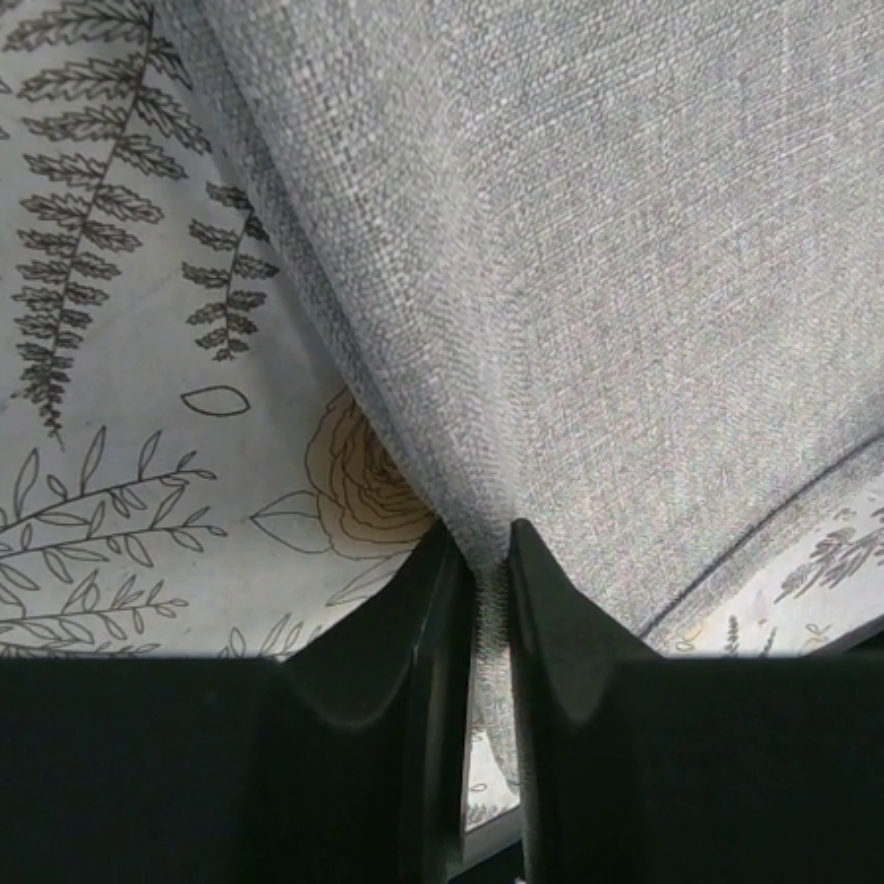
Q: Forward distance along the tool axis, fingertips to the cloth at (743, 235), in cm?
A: About 4.5 cm.
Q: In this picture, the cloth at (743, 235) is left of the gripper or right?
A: Right.
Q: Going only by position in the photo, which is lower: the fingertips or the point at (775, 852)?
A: The point at (775, 852).
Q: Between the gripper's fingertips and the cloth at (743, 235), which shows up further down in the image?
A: The gripper's fingertips.
